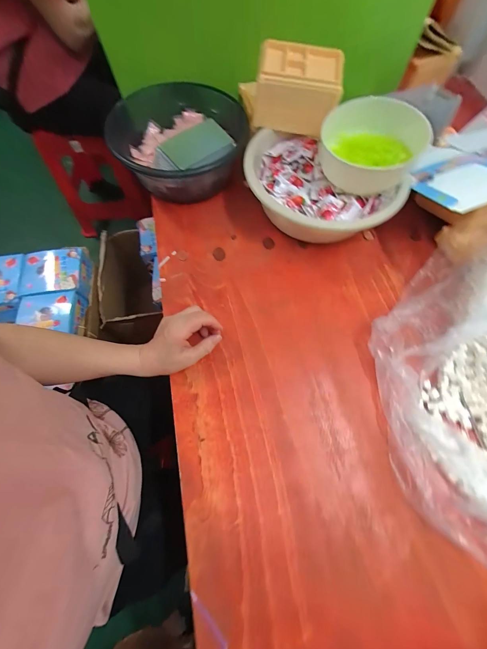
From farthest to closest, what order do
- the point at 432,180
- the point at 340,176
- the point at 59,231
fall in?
the point at 59,231 > the point at 340,176 > the point at 432,180

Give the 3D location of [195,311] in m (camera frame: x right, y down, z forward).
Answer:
(-0.075, -0.021, 0.419)

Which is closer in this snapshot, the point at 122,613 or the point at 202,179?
the point at 202,179

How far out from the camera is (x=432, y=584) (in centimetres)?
34.0

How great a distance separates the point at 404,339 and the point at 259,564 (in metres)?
0.361

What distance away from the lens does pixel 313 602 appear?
333mm

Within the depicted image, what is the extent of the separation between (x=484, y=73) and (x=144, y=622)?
6.303ft

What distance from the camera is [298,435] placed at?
0.393m

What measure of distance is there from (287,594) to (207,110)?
832 mm

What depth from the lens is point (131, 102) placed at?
0.580 metres

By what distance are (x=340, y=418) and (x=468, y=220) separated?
1.387 feet

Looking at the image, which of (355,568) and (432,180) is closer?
(355,568)

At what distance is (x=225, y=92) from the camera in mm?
547

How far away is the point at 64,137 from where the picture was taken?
94.9 cm

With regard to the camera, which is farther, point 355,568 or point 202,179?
point 202,179

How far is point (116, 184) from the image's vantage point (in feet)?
5.077

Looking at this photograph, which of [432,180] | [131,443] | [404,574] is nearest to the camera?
[131,443]

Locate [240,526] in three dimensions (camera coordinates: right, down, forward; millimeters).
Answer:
(-4, 268, 356)

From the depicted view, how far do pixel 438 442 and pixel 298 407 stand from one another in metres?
0.193

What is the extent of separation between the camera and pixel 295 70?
456 millimetres

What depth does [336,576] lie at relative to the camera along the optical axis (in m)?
0.344

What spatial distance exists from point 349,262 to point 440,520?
401 millimetres

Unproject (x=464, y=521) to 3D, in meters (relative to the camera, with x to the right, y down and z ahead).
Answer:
(0.282, 0.251, 0.342)
